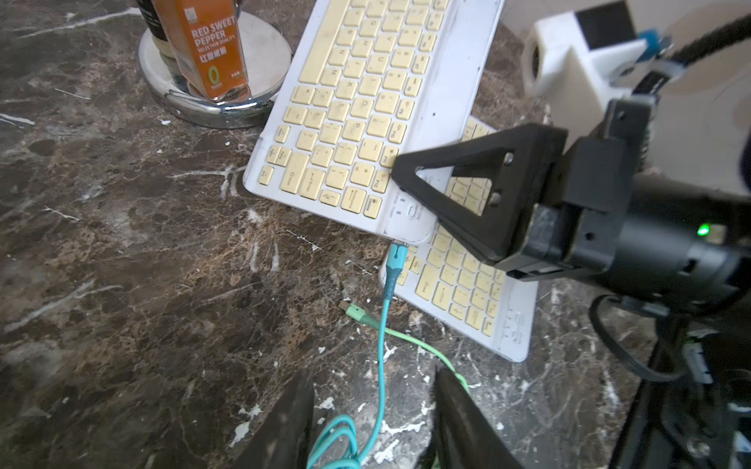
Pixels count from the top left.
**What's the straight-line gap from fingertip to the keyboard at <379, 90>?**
The fingertips are 170 mm from the keyboard at <379, 90>.

